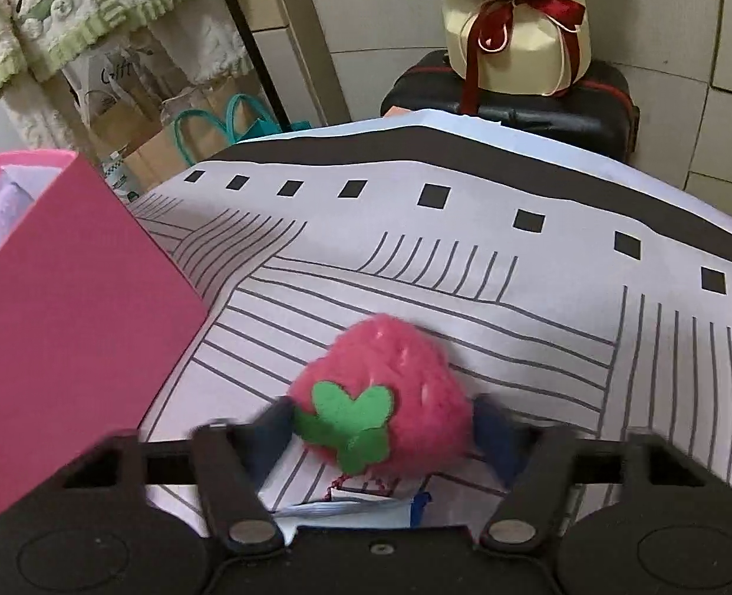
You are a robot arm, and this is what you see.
- the spot at (x=358, y=171) camera distance (cm): 27.1
- the plush strawberry located at (x=387, y=393) range from camera (cm): 13.4
- the spot at (x=109, y=232) camera distance (cm): 15.8
- the plush strawberry located at (x=387, y=393) to the spot at (x=247, y=530) dist (cm): 8.2
- farther one between the spot at (x=593, y=177) and the spot at (x=129, y=401): spot at (x=593, y=177)
- Euclidean distance the spot at (x=109, y=232) to the spot at (x=476, y=45) (cm): 45.4
